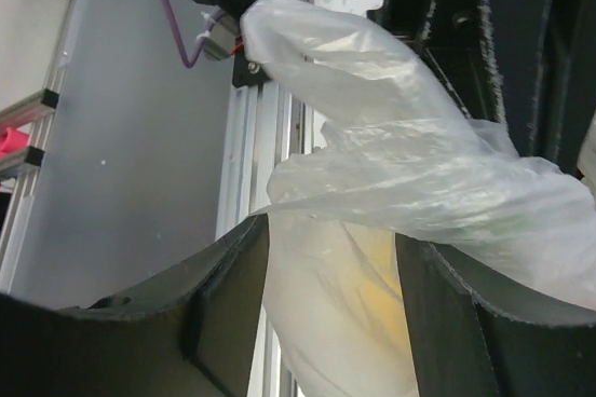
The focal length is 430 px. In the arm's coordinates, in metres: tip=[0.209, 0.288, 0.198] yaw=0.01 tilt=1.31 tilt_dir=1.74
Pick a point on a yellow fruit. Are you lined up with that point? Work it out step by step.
Yellow fruit: pixel (371, 279)
Where the gripper would land, going straight down: (330, 223)
Error right in the picture ≈ 0.006 m
Error up in the picture ≈ -0.018 m
Picture right, in the arm's axes = (cos(yaw), sin(yaw)) = (cos(0.01), sin(0.01)) = (1.000, 0.010)
Picture up, in the arm's axes = (-sin(yaw), cos(yaw)) = (-0.010, 1.000)
Move = error right · picture right + error up · picture up = 0.006 · (1.000, 0.010) + (-0.018) · (-0.010, 1.000) = (0.006, -0.018) m
New position = tip + move = (0.209, 0.288) + (0.006, -0.018) = (0.215, 0.270) m
Length of the move = √(0.006² + (-0.018)²) = 0.019 m
Lined up (within 0.02 m)? 0.019 < 0.02, so yes
